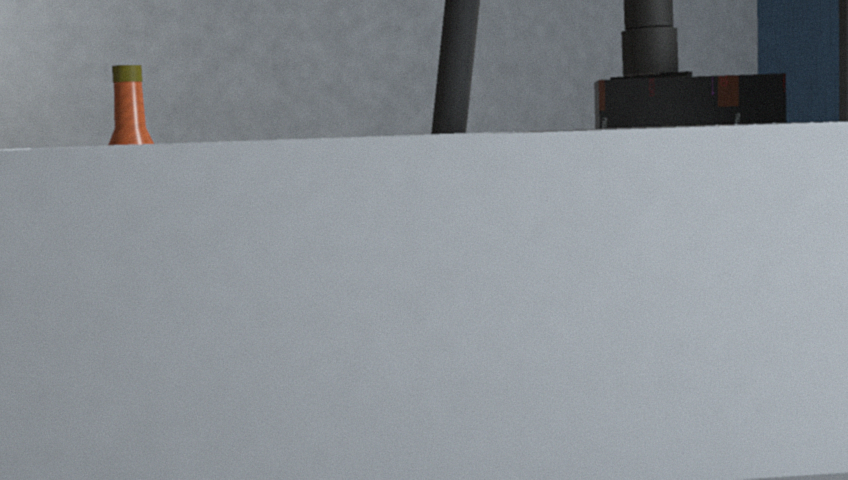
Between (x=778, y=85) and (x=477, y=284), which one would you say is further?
(x=778, y=85)

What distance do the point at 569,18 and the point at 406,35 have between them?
712mm

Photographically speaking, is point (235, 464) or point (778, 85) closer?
point (235, 464)

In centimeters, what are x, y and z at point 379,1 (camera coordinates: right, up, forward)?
(-15.0, 80.2, 400.0)

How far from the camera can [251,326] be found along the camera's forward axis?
0.703m

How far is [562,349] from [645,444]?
8.0cm

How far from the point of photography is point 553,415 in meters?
0.727

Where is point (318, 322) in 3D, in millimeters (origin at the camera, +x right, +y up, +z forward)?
(-63, -49, 707)

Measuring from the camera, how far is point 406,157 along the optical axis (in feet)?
2.309

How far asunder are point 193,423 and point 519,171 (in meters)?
0.245

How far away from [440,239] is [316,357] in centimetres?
10.2

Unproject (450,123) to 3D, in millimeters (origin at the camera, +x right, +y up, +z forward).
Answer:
(35, 153, 1560)

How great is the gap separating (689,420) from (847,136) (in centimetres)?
20.0

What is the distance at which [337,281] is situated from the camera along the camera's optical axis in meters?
0.706

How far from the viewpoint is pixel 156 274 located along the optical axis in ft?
2.279

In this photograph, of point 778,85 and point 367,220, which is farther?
point 778,85

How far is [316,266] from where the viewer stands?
704mm

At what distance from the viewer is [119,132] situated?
1.220m

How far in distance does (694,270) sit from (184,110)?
10.177ft

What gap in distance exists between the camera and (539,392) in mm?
725

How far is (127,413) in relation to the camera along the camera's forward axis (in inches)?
27.55
